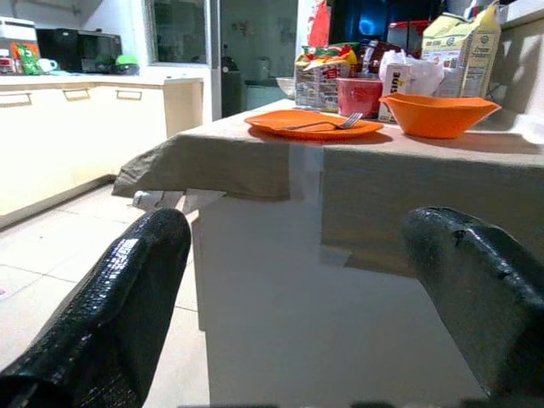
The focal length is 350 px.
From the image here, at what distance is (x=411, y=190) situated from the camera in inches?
17.55

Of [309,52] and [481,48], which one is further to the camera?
[309,52]

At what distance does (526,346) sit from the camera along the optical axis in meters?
0.060

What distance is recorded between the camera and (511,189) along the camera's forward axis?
0.414 metres

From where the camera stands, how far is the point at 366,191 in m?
0.462

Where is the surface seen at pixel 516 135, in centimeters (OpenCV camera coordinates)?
(42.6, -11.3, 59.6)

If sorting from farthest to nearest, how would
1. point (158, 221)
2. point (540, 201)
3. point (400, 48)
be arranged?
1. point (400, 48)
2. point (540, 201)
3. point (158, 221)

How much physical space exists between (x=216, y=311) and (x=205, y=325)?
5.5 centimetres

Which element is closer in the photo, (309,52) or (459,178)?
(459,178)

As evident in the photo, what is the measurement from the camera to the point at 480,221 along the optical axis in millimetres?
78

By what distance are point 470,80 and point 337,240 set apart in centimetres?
46.9

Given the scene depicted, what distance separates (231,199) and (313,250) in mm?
151

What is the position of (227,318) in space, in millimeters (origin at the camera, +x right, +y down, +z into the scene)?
(-87, 226, 652)

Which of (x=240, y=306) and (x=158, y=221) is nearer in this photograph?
(x=158, y=221)

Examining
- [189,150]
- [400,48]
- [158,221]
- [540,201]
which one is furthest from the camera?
[400,48]

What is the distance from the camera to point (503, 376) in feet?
0.219

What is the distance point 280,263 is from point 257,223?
0.256 ft

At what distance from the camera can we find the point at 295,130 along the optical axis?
478 millimetres

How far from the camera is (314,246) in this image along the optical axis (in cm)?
53.1

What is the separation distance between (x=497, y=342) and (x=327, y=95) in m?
0.836

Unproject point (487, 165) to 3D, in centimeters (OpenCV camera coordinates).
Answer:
(26.0, -4.2, 41.2)

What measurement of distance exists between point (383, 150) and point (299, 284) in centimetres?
25.8

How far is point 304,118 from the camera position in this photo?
64.1 centimetres
